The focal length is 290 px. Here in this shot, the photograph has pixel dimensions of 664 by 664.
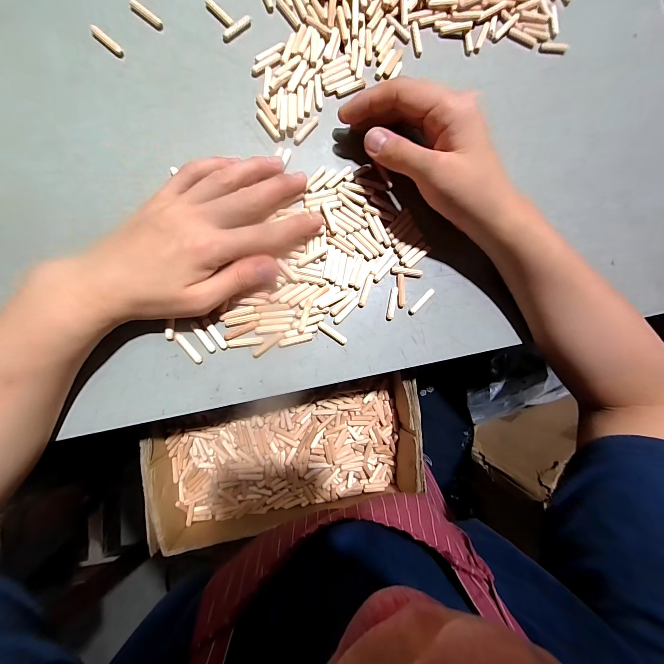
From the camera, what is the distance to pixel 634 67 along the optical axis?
32.1 centimetres

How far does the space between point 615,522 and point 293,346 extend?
0.268 m

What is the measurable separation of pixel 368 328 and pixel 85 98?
0.304 m

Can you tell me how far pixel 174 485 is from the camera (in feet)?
1.148

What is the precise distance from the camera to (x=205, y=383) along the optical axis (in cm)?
24.4

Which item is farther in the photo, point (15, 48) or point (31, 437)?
point (15, 48)

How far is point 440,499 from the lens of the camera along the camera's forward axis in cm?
41.5

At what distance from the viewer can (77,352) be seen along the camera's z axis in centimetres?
20.3

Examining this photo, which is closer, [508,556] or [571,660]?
[571,660]

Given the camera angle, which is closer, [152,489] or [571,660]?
[571,660]

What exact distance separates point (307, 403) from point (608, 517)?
0.269 m

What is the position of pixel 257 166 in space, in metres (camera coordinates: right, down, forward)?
(-0.059, -0.131, 0.230)

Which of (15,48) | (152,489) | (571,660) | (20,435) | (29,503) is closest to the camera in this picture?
(571,660)

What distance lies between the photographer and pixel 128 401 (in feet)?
0.782

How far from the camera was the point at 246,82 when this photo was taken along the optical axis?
0.255 meters

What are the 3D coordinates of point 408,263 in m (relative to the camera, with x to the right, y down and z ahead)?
(0.071, -0.063, 0.266)

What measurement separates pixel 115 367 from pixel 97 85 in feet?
0.766

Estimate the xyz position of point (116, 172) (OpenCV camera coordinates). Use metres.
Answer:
(-0.178, -0.131, 0.239)

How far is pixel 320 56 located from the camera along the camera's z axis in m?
0.260

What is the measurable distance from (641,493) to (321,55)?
1.413 feet

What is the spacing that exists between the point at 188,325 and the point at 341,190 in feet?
0.579

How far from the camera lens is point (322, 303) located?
253 millimetres

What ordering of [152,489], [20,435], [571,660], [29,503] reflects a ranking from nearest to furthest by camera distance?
[571,660] < [20,435] < [152,489] < [29,503]
